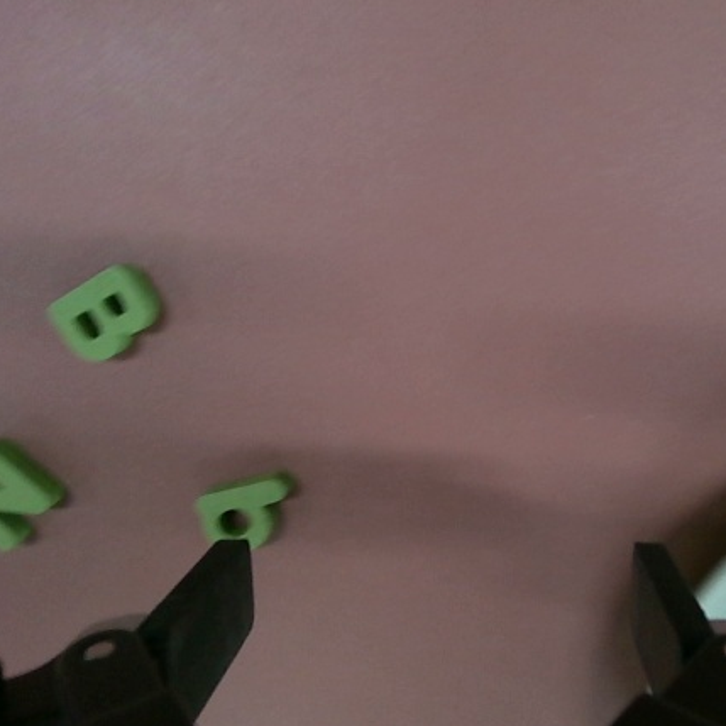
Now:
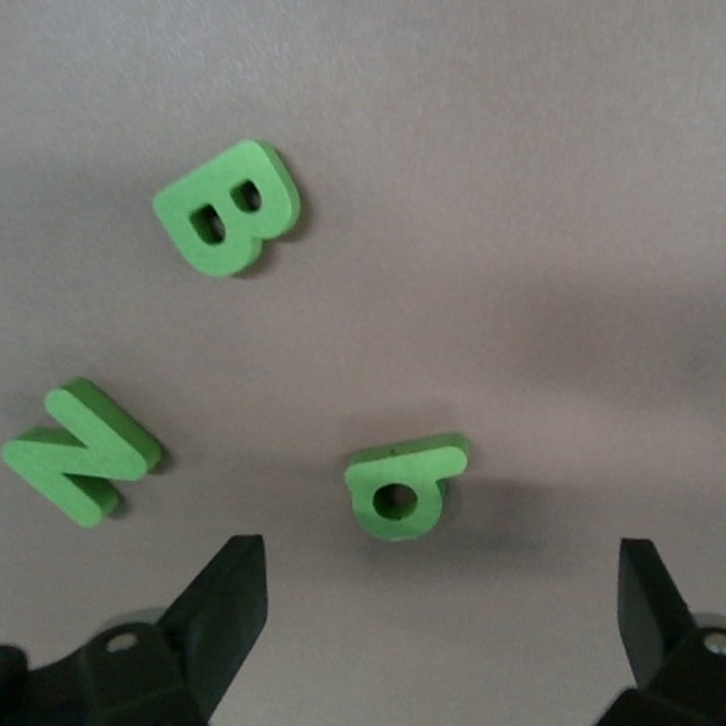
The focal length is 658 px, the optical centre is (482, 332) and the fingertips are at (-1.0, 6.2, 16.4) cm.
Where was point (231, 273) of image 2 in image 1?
[106, 358]
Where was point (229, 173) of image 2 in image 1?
[101, 289]
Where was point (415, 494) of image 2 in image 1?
[249, 516]
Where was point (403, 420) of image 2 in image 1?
[242, 461]
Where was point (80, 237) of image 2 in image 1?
out of view
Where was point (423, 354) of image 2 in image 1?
[254, 411]
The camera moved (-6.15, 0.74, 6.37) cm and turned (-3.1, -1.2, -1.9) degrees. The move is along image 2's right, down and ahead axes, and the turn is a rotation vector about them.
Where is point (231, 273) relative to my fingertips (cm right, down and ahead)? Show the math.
In image 1: (106, 358)
Lens distortion: small
Corrected for the turn = (106, 358) rotated by (3.1, 1.2, 1.9) degrees = (124, 310)
Parallax in x = 124 − 231 = -107 px
Pixels from centre = 124 − 482 = -358 px
Depth = (focal length × move right − pixels from centre × move ahead) ÷ parallax = (658 × (-6.15) − (-358) × 6.37) ÷ (-107) = (-4046.7 − (-2280.46)) ÷ (-107) = -1766.24 ÷ (-107) = 16.5 cm
Right of the camera = (x − centre x) × depth ÷ focal length = (231 − 482) × 16.5 ÷ 658 = -6.3 cm
Down from the camera = (y − centre y) × depth ÷ focal length = (273 − 332) × 16.5 ÷ 658 = -1.5 cm
From the fingertips = (right, down, depth) − fingertips = (-6.3, -1.5, 16.5) − (-1.0, 6.2, 16.4) = (-5.3, -7.7, 0.1) cm
Would closing now pinch that exact spot? no
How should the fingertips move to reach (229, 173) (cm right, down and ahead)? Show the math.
In image 1: (101, 289)
Lens distortion: small
Corrected for the turn = (101, 289) rotated by (3.1, 1.2, 1.9) degrees = (119, 241)
Parallax in x = 119 − 229 = -110 px
Pixels from centre = 119 − 482 = -363 px
Depth = (focal length × move right − pixels from centre × move ahead) ÷ parallax = (658 × (-6.15) − (-363) × 6.37) ÷ (-110) = (-4046.7 − (-2312.31)) ÷ (-110) = -1734.39 ÷ (-110) = 15.8 cm
Right of the camera = (x − centre x) × depth ÷ focal length = (229 − 482) × 15.8 ÷ 658 = -6.1 cm
Down from the camera = (y − centre y) × depth ÷ focal length = (173 − 332) × 15.8 ÷ 658 = -3.8 cm
From the fingertips = (right, down, depth) − fingertips = (-6.1, -3.8, 15.8) − (-1.0, 6.2, 16.4) = (-5.1, -10.0, -0.6) cm
Would closing now pinch that exact spot? no
